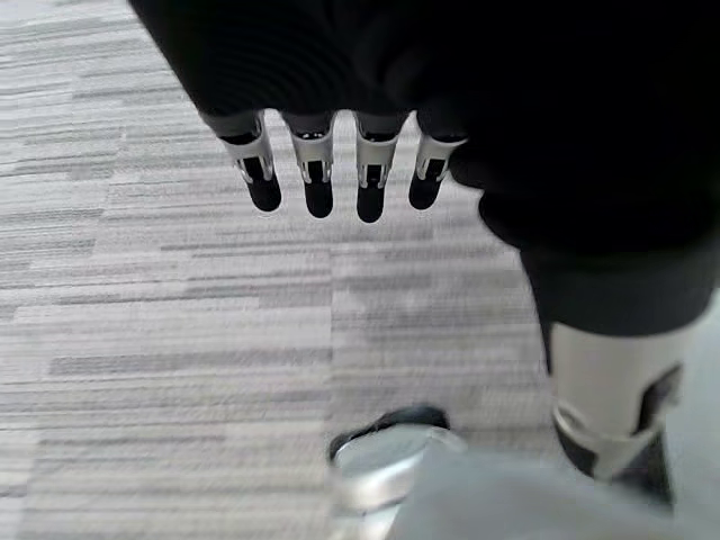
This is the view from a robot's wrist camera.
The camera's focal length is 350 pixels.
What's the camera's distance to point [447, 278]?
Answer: roughly 0.67 metres
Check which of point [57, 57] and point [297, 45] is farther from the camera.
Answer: point [57, 57]
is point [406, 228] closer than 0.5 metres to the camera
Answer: no
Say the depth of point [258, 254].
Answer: roughly 0.71 metres
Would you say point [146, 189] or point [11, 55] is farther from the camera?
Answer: point [11, 55]
